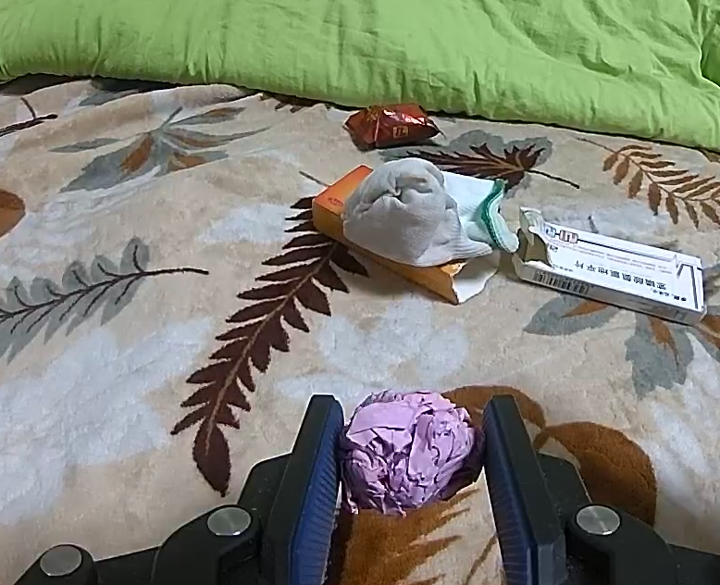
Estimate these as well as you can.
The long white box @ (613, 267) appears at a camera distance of 0.31 m.
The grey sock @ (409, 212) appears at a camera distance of 0.25 m.
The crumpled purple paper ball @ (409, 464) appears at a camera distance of 0.10 m.
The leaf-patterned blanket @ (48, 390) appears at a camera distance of 0.23 m.
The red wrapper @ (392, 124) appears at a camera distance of 0.44 m.
